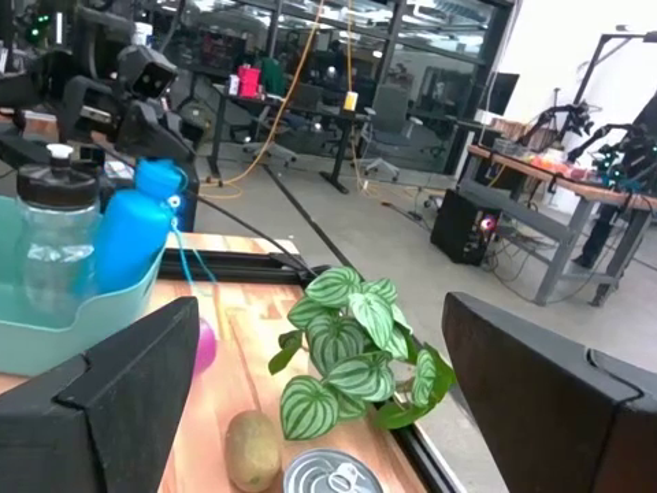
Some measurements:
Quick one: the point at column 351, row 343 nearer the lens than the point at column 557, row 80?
yes
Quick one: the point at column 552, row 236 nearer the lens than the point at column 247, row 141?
yes
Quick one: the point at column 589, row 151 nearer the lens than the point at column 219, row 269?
no
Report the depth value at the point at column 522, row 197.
12.4 feet
